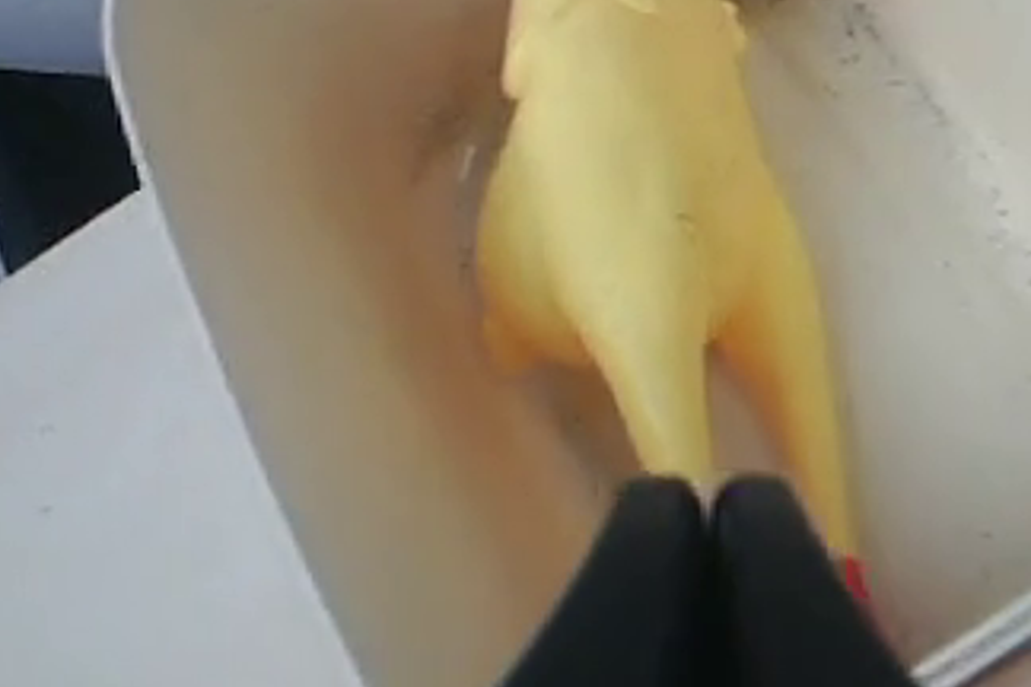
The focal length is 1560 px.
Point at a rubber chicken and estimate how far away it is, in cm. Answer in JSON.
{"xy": [641, 243], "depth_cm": 36.0}
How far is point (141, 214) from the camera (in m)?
0.509
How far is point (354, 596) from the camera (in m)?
0.286
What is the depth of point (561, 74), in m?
0.377
